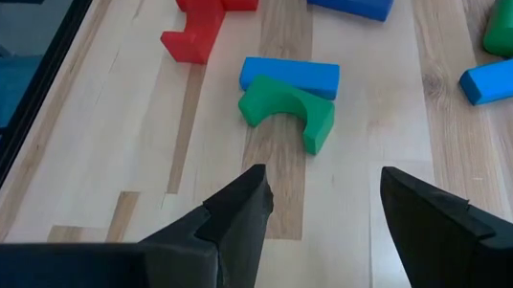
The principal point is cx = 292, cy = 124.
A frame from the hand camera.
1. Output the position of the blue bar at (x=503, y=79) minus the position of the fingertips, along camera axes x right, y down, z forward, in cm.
(13.5, -5.0, 10.9)
